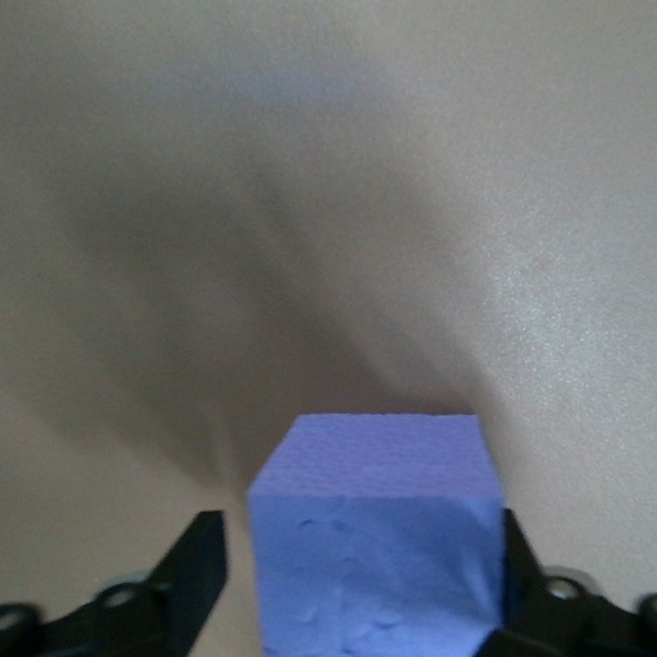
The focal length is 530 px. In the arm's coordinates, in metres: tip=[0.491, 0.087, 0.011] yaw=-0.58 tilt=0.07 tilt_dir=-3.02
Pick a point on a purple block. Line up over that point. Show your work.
Purple block: at (375, 548)
Going straight down, the gripper lands at: (357, 523)
Offset right in the image ≈ 0.010 m
Offset up in the image ≈ 0.018 m (as if seen from straight overhead; perspective puts the point's pixel below the landing spot)
Image right, in the arm's axes = (cos(yaw), sin(yaw)) = (cos(-0.58), sin(-0.58)) = (0.836, -0.548)
Image up, in the arm's axes = (-sin(yaw), cos(yaw)) = (0.548, 0.836)
Move = offset right × image right + offset up × image up = 0.010 × (0.836, -0.548) + 0.018 × (0.548, 0.836) = (0.018, 0.010) m
Goal = tip + move = (0.491, 0.087) + (0.018, 0.010) = (0.509, 0.097) m
Length of the move = √(0.018² + 0.010²) = 0.021 m
Lined up to begin with (within 0.02 m)? 0.021 ≥ 0.02, so no
